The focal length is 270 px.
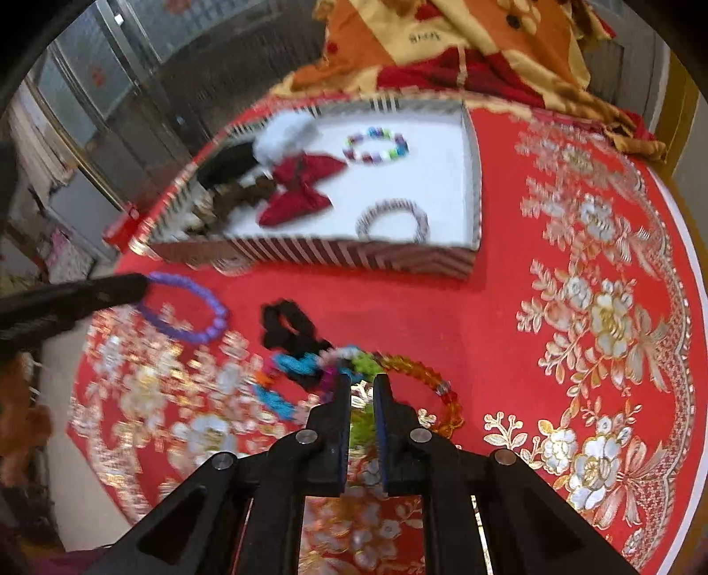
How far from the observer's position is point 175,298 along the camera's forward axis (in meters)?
0.23

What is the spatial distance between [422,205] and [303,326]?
5.28 inches

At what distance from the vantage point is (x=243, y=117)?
0.39 m

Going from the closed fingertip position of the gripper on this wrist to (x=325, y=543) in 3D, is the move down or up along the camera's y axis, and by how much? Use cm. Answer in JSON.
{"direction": "down", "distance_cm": 10.4}

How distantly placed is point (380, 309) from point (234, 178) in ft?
0.80

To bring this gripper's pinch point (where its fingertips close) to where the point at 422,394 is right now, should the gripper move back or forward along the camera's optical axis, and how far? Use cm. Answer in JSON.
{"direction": "forward", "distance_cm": 2.3}

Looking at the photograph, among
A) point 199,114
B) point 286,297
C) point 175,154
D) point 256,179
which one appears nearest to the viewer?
point 286,297

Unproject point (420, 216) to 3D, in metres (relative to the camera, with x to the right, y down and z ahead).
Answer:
(0.048, -0.073, 0.191)

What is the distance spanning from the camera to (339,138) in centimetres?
27.6

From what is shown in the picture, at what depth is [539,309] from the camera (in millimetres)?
156

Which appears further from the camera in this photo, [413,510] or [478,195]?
[478,195]

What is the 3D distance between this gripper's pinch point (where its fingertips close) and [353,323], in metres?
0.06

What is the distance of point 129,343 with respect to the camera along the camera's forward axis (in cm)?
22.3

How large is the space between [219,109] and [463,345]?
116.2cm

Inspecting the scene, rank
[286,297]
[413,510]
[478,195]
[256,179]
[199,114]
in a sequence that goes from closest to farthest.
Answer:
[413,510]
[478,195]
[286,297]
[256,179]
[199,114]

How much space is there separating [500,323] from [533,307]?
0.03 metres

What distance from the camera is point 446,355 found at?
159 mm

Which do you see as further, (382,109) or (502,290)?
(382,109)

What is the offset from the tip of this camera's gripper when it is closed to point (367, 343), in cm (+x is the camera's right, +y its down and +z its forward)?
(0.6, -1.7, 4.2)

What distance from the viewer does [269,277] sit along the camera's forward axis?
21.0 centimetres

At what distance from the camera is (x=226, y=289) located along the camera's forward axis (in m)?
0.22

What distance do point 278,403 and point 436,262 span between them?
133 millimetres

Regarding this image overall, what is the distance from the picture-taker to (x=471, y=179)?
189 millimetres

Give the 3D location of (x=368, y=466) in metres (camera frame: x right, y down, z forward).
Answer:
(0.007, 0.088, 0.140)

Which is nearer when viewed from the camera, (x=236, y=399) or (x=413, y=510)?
(x=413, y=510)

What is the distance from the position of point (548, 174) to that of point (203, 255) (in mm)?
357

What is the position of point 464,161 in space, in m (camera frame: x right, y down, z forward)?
(0.104, -0.147, 0.220)
